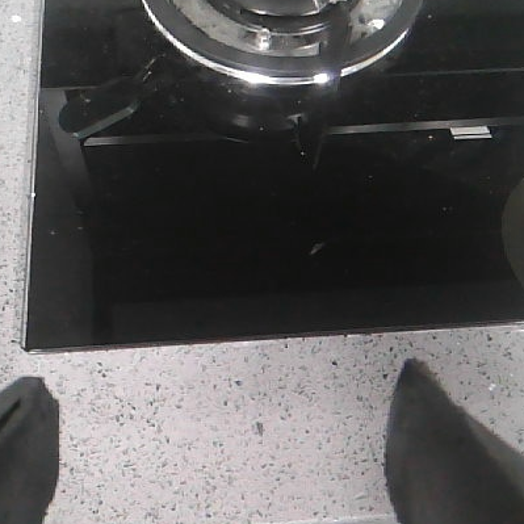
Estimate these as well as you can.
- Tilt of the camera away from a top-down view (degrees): 26 deg
